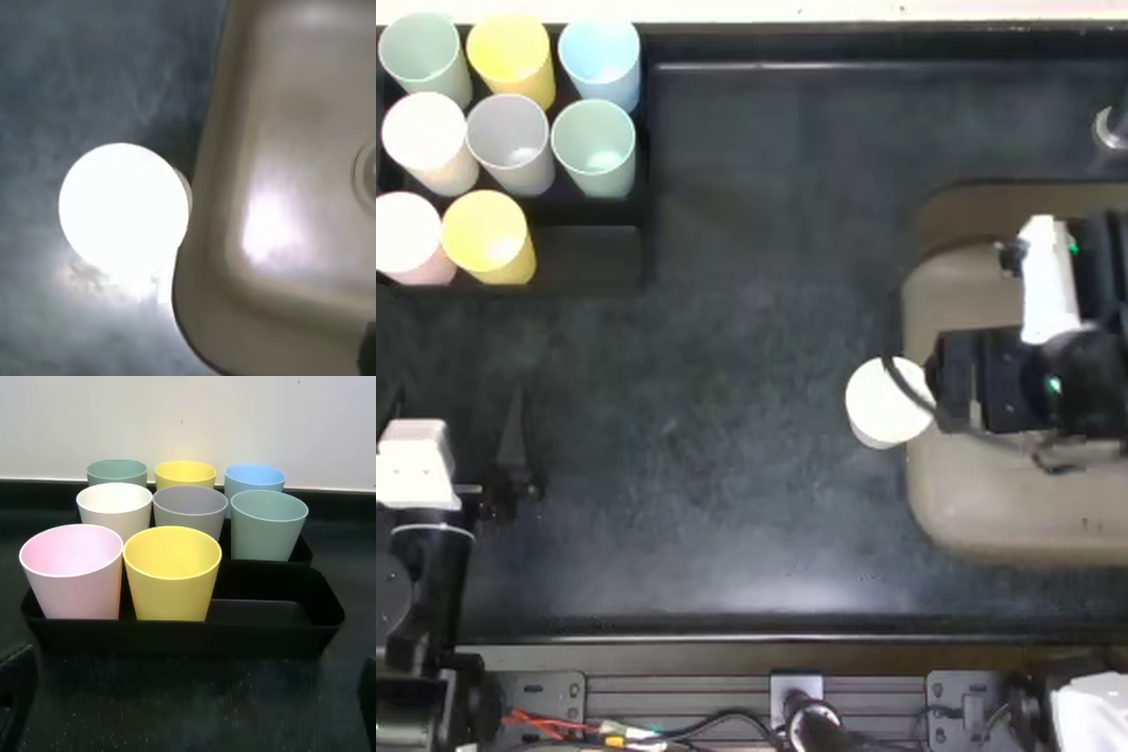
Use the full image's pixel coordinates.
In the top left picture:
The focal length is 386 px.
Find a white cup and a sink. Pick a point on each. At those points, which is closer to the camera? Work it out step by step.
White cup: pixel (125, 207), depth ≈ 22.2 cm
Sink: pixel (213, 266), depth ≈ 45.9 cm
Compare the depths: 22.2 < 45.9
Closer: white cup
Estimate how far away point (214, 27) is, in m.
0.281
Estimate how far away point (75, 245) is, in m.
0.228
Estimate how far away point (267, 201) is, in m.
0.467
